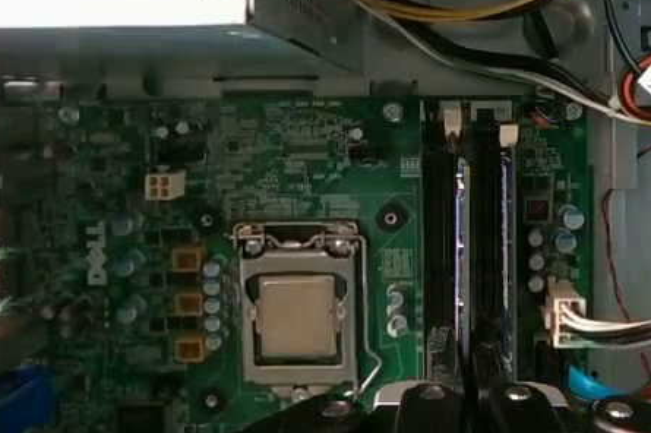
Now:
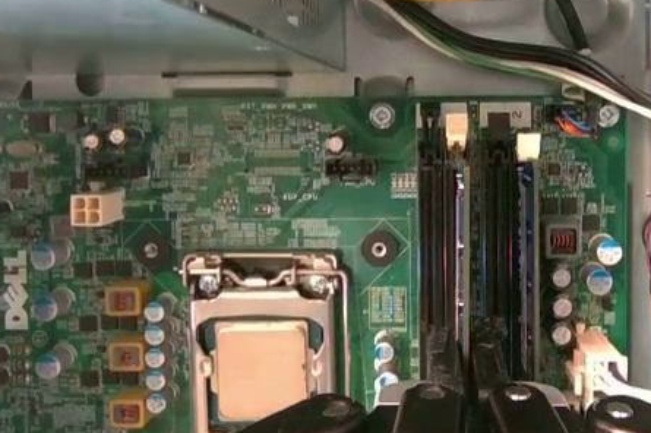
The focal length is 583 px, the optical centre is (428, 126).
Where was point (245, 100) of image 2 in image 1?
[282, 99]
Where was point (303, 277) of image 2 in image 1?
[330, 240]
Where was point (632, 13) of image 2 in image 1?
[593, 29]
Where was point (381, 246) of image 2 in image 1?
[392, 216]
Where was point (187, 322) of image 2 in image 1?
[236, 278]
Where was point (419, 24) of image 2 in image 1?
[423, 39]
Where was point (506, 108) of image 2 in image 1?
[492, 105]
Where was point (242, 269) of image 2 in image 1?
[280, 235]
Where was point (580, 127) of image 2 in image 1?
[549, 120]
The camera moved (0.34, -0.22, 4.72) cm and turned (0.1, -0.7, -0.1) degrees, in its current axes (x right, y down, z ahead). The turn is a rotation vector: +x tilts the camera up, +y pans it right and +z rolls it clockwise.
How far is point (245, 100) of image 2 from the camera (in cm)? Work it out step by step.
Match in image 1: (282, 99)
Lens distortion: small
Without the rotation = (282, 99) rotated by (-0.1, 0.7, 0.1) degrees = (290, 100)
Disparity in x = 290 − 245 = 45 px
Pixels from centre = 290 − 428 = -138 px
Depth = (focal length × move right − pixels from centre × move ahead) ÷ disparity = (583 × 0.34 − (-138) × 4.72) ÷ 45 = (198.22 − (-651.36)) ÷ 45 = 849.58 ÷ 45 = 18.9 cm
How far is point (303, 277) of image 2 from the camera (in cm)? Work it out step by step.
Match in image 1: (330, 240)
Lens distortion: small
Without the rotation = (330, 240) rotated by (-0.1, 0.7, 0.1) degrees = (337, 241)
Disparity in y = 241 − 277 = -36 px
Pixels from centre = 241 − 126 = 115 px
Depth = (focal length × move down − pixels from centre × move ahead) ÷ disparity = (583 × (-0.22) − 115 × 4.72) ÷ (-36) = (-128.26 − 542.8) ÷ (-36) = -671.06 ÷ (-36) = 18.6 cm
